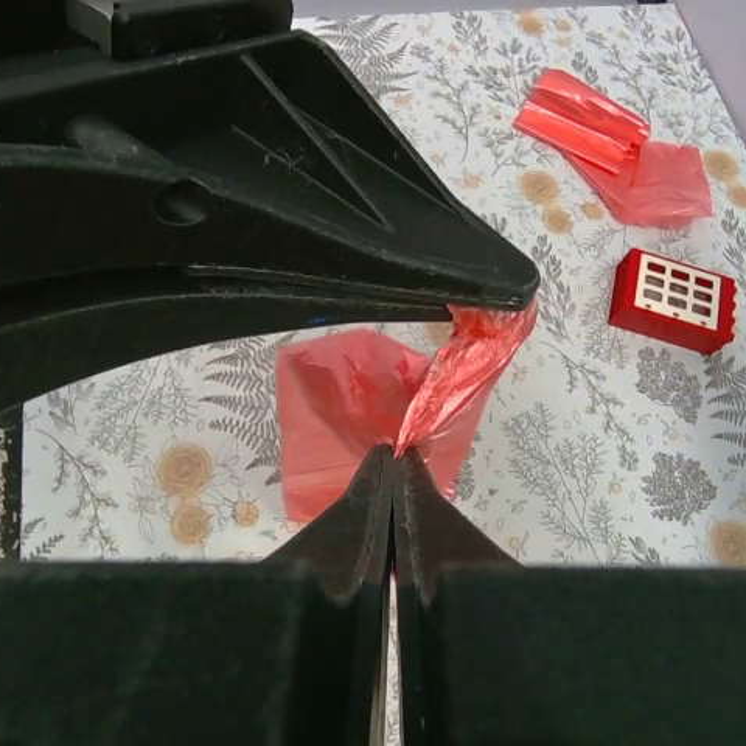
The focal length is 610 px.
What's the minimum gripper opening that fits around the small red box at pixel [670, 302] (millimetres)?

69mm.

